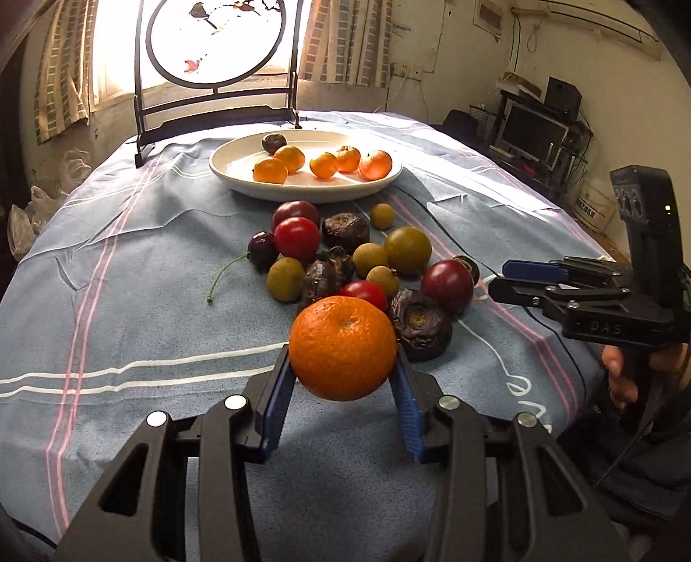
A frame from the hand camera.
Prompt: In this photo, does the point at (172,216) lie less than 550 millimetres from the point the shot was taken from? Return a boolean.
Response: True

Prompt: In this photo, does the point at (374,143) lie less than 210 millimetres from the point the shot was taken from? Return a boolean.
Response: False

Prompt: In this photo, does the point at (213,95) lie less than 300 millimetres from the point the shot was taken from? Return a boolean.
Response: False

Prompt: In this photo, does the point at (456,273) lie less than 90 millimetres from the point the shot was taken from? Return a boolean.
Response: False

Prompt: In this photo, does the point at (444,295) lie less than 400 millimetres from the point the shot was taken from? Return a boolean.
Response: True

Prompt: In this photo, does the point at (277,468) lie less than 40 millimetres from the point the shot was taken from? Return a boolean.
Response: False

